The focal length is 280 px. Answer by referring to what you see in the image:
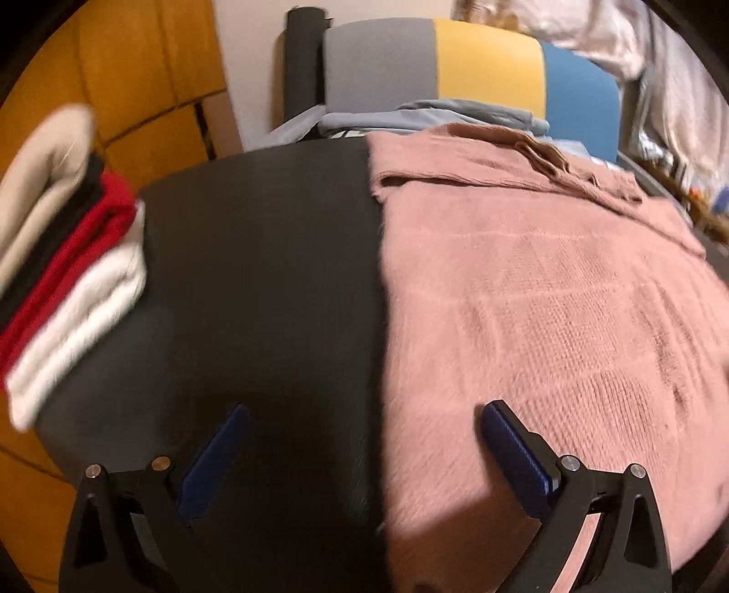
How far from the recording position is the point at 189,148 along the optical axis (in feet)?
2.366

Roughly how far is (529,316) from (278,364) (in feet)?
0.488

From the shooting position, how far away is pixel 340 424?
133mm

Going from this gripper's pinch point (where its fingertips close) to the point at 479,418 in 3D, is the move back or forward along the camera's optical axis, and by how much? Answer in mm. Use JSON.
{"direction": "back", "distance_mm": 21}

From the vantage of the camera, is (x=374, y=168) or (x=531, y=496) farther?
(x=374, y=168)

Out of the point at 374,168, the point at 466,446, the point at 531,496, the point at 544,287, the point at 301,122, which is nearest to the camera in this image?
the point at 531,496

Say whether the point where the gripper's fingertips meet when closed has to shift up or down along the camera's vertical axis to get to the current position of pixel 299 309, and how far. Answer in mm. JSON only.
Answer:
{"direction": "up", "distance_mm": 40}

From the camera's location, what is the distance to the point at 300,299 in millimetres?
188

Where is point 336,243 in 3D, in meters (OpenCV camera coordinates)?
(-0.023, -0.061, 0.224)

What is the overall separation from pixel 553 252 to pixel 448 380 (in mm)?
142

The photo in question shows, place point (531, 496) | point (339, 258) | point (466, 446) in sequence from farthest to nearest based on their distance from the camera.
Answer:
point (339, 258)
point (466, 446)
point (531, 496)

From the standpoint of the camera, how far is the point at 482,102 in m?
0.601

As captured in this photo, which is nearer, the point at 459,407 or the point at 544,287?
the point at 459,407

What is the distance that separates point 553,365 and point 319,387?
4.98 inches

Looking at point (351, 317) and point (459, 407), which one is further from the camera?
point (351, 317)

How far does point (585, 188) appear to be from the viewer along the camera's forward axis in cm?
20.9

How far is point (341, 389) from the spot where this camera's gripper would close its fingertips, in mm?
18

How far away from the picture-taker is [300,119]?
0.636 meters

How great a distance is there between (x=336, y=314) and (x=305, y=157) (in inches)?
12.58

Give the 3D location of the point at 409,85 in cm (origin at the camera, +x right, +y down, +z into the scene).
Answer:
(14.8, -75.5, 66.8)

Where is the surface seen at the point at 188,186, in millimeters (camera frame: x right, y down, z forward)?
(-308, -230, 380)

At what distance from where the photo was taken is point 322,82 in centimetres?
73.4

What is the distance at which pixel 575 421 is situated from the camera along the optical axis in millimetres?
101

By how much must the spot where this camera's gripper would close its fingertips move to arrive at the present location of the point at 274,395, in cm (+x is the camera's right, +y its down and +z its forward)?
(-4.9, 0.8, 1.4)

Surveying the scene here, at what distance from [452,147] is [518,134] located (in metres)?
0.097

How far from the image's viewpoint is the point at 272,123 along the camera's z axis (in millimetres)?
1038
